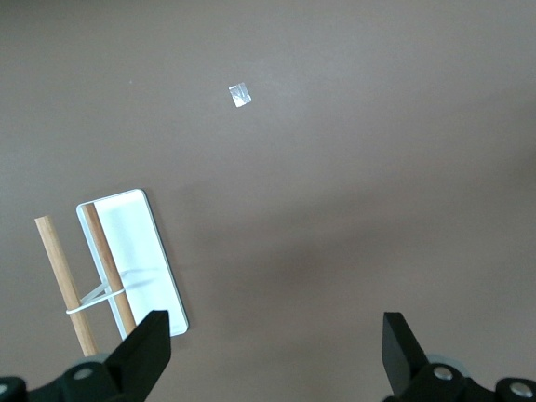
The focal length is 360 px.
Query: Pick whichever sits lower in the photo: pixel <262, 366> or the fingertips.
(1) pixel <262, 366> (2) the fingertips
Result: 1
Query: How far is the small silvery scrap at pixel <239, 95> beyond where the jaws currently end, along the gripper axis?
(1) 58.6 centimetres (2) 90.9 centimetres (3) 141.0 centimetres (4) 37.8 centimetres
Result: 4
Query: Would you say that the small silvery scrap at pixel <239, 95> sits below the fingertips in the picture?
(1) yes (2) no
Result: 2
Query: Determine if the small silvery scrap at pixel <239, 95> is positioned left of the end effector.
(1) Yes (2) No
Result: 1
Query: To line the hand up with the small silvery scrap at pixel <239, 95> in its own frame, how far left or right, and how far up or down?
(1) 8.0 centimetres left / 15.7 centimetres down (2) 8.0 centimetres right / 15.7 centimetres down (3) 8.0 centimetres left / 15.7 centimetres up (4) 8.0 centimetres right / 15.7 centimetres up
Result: 3
